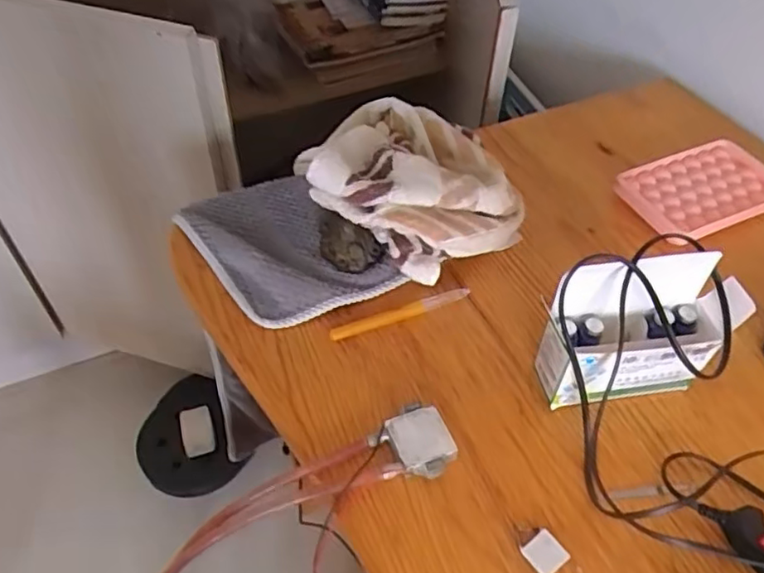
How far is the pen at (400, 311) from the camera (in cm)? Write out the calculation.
Opposite edges: (330, 337), (469, 290)
Real size across the line of sight ≈ 12.6 cm
Size in the image = √((469 - 330)² + (337 - 290)²) = 147 px
Focal length ≈ 630 px
Depth = focal length × real size / size in the image = 630 × 12.6 / 147 = 54.0 cm
